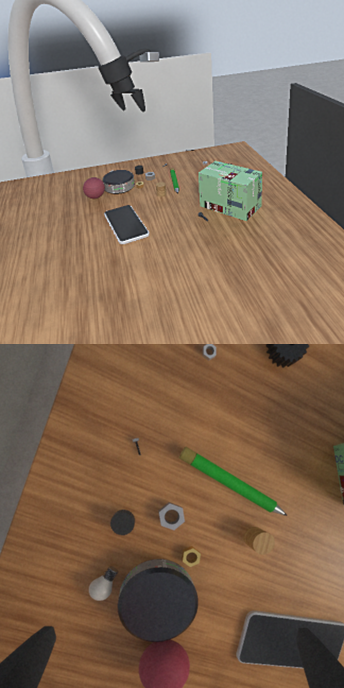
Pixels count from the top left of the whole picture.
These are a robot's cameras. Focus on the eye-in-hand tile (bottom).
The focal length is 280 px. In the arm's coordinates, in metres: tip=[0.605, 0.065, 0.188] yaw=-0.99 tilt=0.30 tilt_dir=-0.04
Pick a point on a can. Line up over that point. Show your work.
Can: at (157, 601)
Going straight down, the gripper lands at: (156, 529)
Gap right in the picture ≈ -0.002 m
Gap up in the picture ≈ -0.068 m
Picture right, in the arm's axes = (cos(yaw), sin(yaw)) = (cos(-0.99), sin(-0.99)) = (0.549, -0.836)
Picture up, in the arm's axes = (-sin(yaw), cos(yaw)) = (0.836, 0.549)
Move = gap right · picture right + gap up · picture up = -0.002 · (0.549, -0.836) + (-0.068) · (0.836, 0.549) = (-0.058, -0.036) m
Goal = tip + move = (0.605, 0.065) + (-0.058, -0.036) = (0.547, 0.029) m
Length of the move = √((-0.058)² + (-0.036)²) = 0.068 m
Lined up before moving (within 0.02 m)? 0.068 ≥ 0.02, so no
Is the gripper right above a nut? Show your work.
Nut: at (177, 521)
Going straight down, the gripper lands at: (156, 529)
Gap right in the picture ≈ 0.022 m
Gap up in the picture ≈ 0.010 m
Picture right, in the arm's axes = (cos(yaw), sin(yaw)) = (cos(-0.99), sin(-0.99)) = (0.549, -0.836)
Picture up, in the arm's axes = (-sin(yaw), cos(yaw)) = (0.836, 0.549)
Move = gap right · picture right + gap up · picture up = 0.022 · (0.549, -0.836) + 0.010 · (0.836, 0.549) = (0.020, -0.013) m
Goal = tip + move = (0.605, 0.065) + (0.020, -0.013) = (0.625, 0.052) m
Length of the move = √(0.020² + (-0.013)²) = 0.024 m
Lined up (within 0.02 m)? 0.024 ≥ 0.02, so no
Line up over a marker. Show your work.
Marker: at (230, 481)
Going straight down, the gripper lands at: (156, 529)
Gap right in the picture ≈ 0.080 m
Gap up in the picture ≈ 0.054 m
Picture right, in the arm's axes = (cos(yaw), sin(yaw)) = (cos(-0.99), sin(-0.99)) = (0.549, -0.836)
Picture up, in the arm's axes = (-sin(yaw), cos(yaw)) = (0.836, 0.549)
Move = gap right · picture right + gap up · picture up = 0.080 · (0.549, -0.836) + 0.054 · (0.836, 0.549) = (0.089, -0.037) m
Goal = tip + move = (0.605, 0.065) + (0.089, -0.037) = (0.694, 0.028) m
Length of the move = √(0.089² + (-0.037)²) = 0.096 m
Lined up before moving (within 0.02 m)? 0.096 ≥ 0.02, so no
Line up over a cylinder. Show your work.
Cylinder: at (259, 540)
Going straight down, the gripper lands at: (156, 529)
Gap right in the picture ≈ 0.110 m
Gap up in the picture ≈ -0.010 m
Picture right, in the arm's axes = (cos(yaw), sin(yaw)) = (cos(-0.99), sin(-0.99)) = (0.549, -0.836)
Picture up, in the arm's axes = (-sin(yaw), cos(yaw)) = (0.836, 0.549)
Move = gap right · picture right + gap up · picture up = 0.110 · (0.549, -0.836) + (-0.010) · (0.836, 0.549) = (0.052, -0.097) m
Goal = tip + move = (0.605, 0.065) + (0.052, -0.097) = (0.657, -0.032) m
Length of the move = √(0.052² + (-0.097)²) = 0.110 m
Lined up before moving (within 0.02 m)? 0.110 ≥ 0.02, so no
